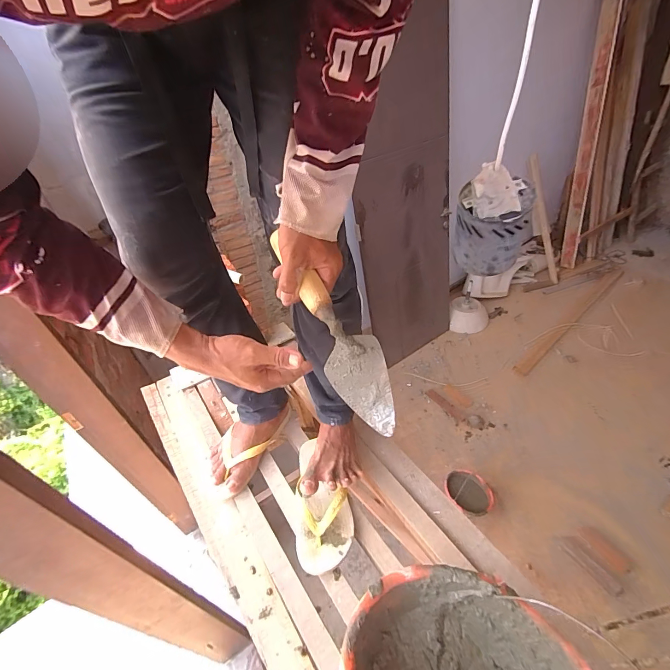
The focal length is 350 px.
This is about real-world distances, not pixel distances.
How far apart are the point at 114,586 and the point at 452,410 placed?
8.061ft

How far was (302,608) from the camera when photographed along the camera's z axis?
53.0cm

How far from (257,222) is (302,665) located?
2188 mm

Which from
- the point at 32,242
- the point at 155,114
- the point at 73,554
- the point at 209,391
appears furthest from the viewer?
the point at 209,391

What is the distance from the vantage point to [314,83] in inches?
13.79

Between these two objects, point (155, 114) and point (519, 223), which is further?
point (519, 223)

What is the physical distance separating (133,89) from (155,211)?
0.445 feet

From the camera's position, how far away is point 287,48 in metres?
0.383

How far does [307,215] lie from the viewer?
14.88 inches

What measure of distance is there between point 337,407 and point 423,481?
0.736 feet

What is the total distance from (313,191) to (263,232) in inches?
81.39

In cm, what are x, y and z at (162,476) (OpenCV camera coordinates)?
(-73.3, 60.1, 147.0)

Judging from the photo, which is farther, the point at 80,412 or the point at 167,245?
the point at 80,412

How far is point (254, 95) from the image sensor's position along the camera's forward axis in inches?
15.86

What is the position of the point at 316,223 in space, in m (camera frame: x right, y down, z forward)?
(-0.020, -0.124, 0.384)

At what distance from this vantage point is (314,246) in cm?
38.9

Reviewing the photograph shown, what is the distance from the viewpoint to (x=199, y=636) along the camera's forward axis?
1.114 metres

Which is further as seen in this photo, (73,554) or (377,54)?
(73,554)

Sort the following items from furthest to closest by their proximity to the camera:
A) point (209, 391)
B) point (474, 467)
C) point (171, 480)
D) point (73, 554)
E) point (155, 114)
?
point (474, 467) → point (171, 480) → point (209, 391) → point (73, 554) → point (155, 114)

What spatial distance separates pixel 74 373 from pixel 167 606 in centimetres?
69.2

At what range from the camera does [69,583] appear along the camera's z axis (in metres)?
0.637

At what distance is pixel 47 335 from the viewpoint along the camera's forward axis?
0.932 metres

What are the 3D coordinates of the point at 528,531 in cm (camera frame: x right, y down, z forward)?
(115.4, 116.8, 205.6)
